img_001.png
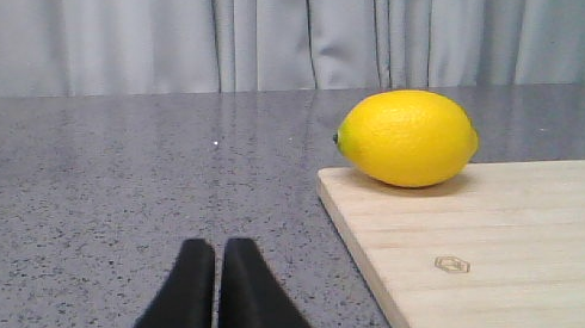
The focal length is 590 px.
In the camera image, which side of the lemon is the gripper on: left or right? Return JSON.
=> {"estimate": "left"}
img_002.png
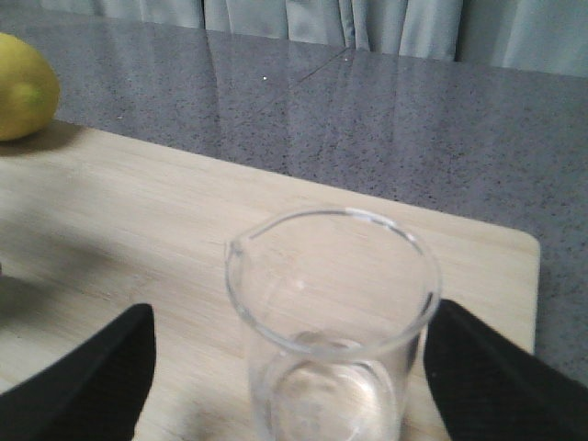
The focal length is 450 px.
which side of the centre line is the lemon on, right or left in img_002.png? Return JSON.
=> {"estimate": "left"}
